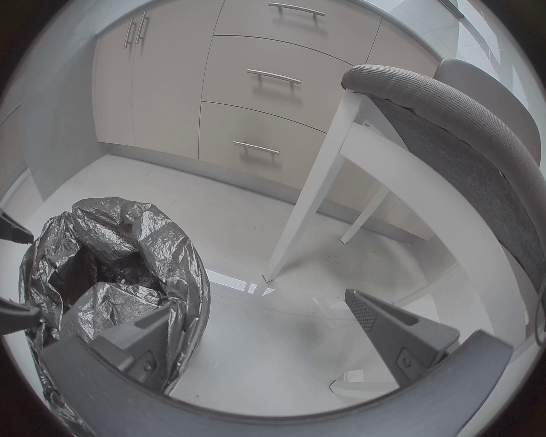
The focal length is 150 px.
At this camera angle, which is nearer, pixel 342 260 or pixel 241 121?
pixel 241 121

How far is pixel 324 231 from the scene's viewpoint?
1.953 ft

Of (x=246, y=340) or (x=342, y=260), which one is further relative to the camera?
(x=342, y=260)

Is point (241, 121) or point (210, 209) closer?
point (241, 121)

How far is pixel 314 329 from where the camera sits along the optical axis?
12.33 inches

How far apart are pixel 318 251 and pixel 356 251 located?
197 millimetres

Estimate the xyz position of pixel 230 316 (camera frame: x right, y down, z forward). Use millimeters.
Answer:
(-99, 224, 291)

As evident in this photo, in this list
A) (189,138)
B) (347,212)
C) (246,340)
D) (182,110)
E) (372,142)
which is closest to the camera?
(372,142)

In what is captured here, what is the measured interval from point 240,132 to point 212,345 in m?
0.590

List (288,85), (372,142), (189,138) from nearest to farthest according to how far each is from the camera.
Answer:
1. (372,142)
2. (288,85)
3. (189,138)

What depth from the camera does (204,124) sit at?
1.407 feet

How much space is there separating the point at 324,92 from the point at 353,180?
31.4 centimetres

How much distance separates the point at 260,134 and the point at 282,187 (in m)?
0.249

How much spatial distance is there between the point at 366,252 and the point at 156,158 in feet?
3.632

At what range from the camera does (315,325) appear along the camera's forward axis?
0.320m

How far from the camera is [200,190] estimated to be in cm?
56.7

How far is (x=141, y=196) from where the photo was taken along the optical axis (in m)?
0.449

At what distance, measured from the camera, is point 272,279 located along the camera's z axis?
1.230ft

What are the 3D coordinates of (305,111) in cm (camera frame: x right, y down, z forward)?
(9.5, -31.7, 37.3)

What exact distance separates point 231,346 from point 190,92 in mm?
724

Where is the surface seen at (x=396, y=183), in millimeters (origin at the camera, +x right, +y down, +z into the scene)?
(110, -31, 105)

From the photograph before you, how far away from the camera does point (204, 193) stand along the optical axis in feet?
1.831

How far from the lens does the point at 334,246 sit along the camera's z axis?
547mm
